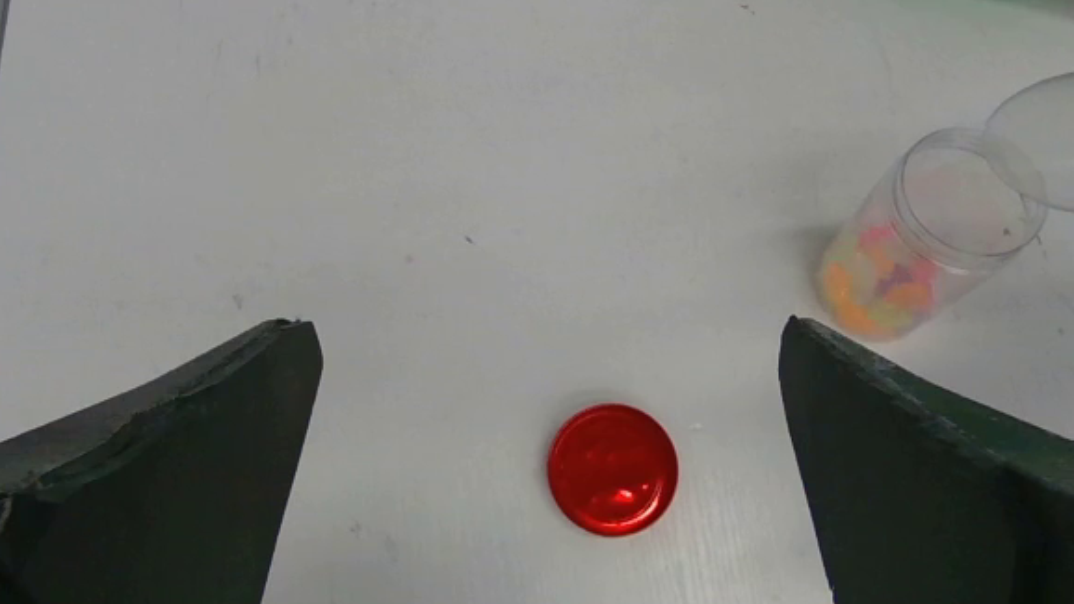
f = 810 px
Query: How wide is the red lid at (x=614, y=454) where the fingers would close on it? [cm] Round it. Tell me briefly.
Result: For the red lid at (x=614, y=454), the width is 6 centimetres.
